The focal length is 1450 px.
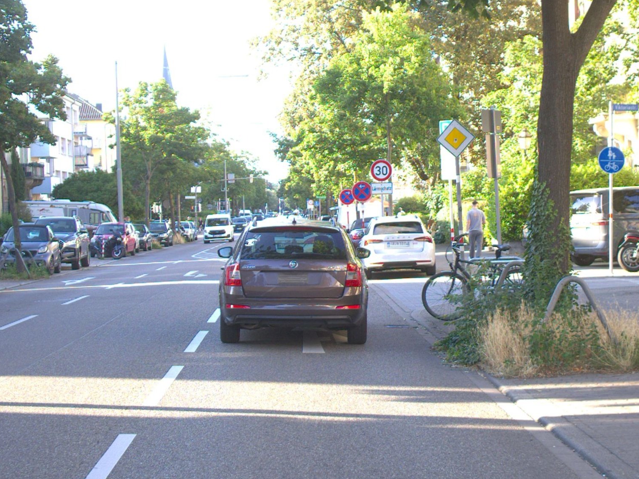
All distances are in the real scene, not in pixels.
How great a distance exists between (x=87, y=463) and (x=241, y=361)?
6.20m

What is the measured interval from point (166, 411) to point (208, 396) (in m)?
0.90

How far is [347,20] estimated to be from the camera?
194 feet

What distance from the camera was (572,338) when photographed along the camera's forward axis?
13.5 m

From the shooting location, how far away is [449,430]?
34.5 feet

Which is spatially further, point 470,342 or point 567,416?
point 470,342

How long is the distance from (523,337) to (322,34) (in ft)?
157

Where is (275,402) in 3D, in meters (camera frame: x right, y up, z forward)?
(-0.36, -1.32, 11.84)

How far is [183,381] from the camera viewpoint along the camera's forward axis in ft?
43.4

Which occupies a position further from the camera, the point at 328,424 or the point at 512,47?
the point at 512,47

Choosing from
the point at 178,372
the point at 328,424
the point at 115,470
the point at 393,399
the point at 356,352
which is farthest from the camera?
the point at 356,352

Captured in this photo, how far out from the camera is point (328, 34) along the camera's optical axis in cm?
6039

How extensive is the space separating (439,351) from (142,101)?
206 ft

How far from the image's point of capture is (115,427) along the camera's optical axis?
10335 millimetres

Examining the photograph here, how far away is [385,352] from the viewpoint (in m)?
16.3

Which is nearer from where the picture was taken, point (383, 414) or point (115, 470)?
point (115, 470)

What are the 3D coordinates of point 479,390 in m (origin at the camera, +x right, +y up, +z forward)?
(1.43, -1.34, 12.97)

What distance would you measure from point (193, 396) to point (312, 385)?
48.8 inches

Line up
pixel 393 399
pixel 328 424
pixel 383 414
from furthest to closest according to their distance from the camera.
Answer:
1. pixel 393 399
2. pixel 383 414
3. pixel 328 424

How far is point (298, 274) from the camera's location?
15.9m

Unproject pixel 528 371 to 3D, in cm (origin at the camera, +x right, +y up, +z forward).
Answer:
(194, -122, 1346)

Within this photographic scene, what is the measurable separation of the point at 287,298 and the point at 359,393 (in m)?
3.41

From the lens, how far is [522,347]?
13.9 m
